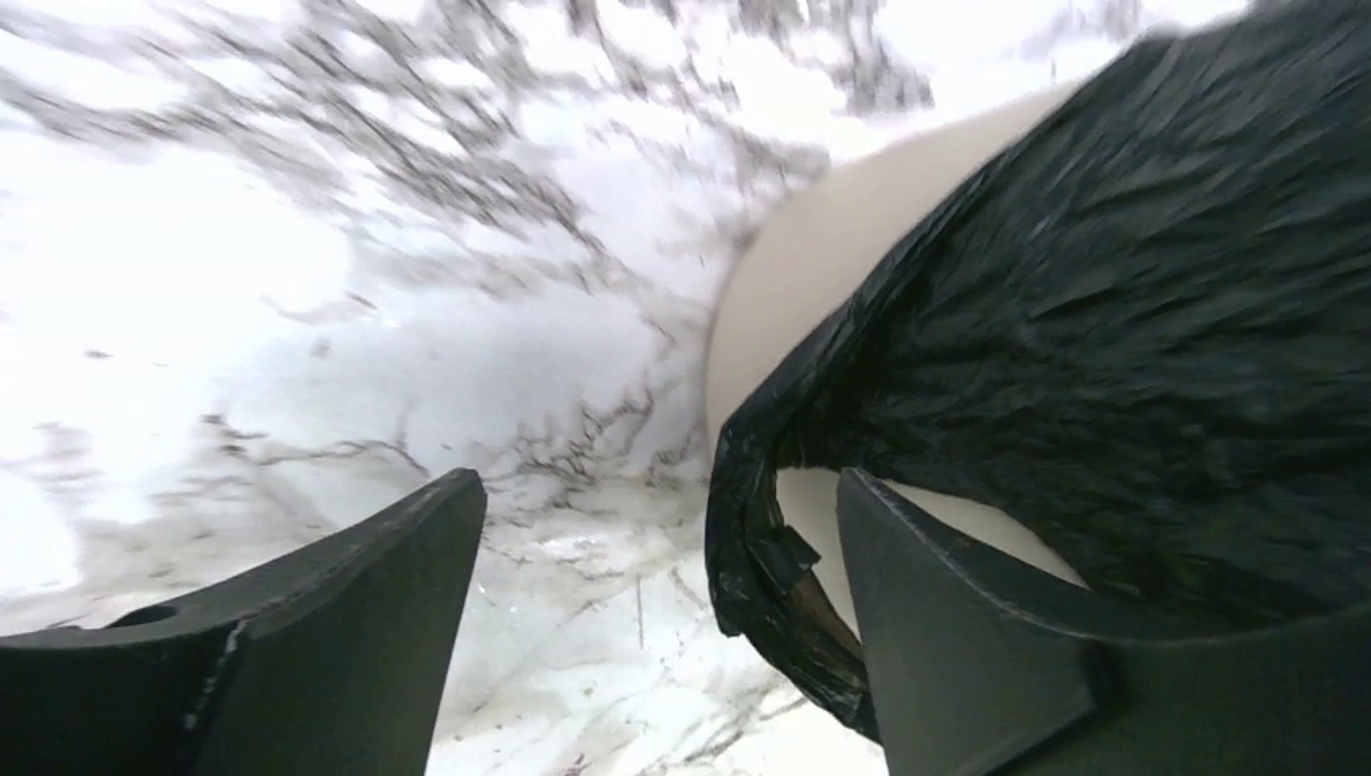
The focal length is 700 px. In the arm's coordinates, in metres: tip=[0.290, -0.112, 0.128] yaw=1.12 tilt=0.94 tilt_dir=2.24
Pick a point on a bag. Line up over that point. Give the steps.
Bag: at (1087, 364)
Spot straight below the gripper: (496, 432)
Error right in the image ~ 0.062 m
Error up in the image ~ 0.026 m
Image right, in the arm's axes = (cos(yaw), sin(yaw)) = (cos(1.12), sin(1.12)) = (0.436, 0.900)
Image up, in the arm's axes = (-sin(yaw), cos(yaw)) = (-0.900, 0.436)
Move = error right * image right + error up * image up = 0.062 * (0.436, 0.900) + 0.026 * (-0.900, 0.436) = (0.004, 0.067) m
New position = tip + move = (0.290, -0.112) + (0.004, 0.067) = (0.294, -0.045) m
Distance to move = sqrt(0.004**2 + 0.067**2) = 0.067 m
Lined up before moving (within 0.02 m)? 0.067 >= 0.02, so no
